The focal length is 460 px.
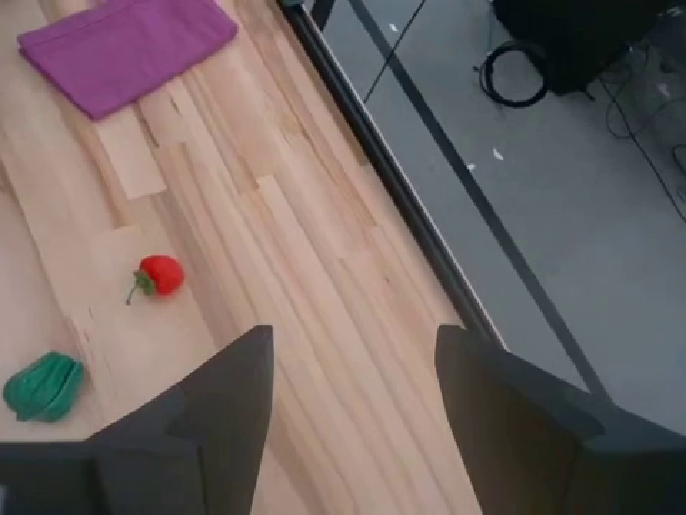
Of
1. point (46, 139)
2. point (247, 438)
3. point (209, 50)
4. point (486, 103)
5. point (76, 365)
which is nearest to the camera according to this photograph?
point (247, 438)

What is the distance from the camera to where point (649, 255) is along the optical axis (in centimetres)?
216.4

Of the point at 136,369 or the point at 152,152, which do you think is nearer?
the point at 136,369

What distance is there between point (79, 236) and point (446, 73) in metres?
1.949

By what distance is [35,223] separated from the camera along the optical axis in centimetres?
41.9

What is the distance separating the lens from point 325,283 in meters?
0.517

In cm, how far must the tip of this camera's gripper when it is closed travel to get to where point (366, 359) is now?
40.7

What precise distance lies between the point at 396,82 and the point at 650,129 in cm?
154.7

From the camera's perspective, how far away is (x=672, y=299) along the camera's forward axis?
2.117m

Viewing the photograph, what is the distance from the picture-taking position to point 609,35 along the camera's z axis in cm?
206.2

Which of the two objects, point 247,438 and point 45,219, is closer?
point 247,438

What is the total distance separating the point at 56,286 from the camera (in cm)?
40.8

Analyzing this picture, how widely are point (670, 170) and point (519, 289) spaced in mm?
1361

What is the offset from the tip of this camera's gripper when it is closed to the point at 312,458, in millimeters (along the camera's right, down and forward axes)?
(-35, 177, 337)

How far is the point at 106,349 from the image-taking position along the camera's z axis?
406mm

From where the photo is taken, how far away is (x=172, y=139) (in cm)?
50.5

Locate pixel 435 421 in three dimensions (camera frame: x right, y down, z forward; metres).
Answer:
(0.101, 0.180, 0.513)

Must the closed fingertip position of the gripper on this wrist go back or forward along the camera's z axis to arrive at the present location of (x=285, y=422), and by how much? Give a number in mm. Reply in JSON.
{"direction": "forward", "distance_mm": 338}

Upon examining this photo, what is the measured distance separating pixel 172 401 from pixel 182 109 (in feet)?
1.713

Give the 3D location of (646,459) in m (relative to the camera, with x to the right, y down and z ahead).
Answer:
(0.032, 0.021, 0.050)

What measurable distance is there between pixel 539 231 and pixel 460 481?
1628mm

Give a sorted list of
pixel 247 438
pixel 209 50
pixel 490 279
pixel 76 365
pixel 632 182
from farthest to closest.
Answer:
pixel 632 182 → pixel 490 279 → pixel 209 50 → pixel 76 365 → pixel 247 438

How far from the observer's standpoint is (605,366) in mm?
1826

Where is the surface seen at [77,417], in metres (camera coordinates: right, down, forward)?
(-0.228, 0.137, 0.380)

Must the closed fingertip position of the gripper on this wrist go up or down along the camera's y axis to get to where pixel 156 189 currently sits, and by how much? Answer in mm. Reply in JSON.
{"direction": "up", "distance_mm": 91}

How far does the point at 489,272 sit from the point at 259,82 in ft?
4.508

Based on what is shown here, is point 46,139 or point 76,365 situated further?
point 46,139
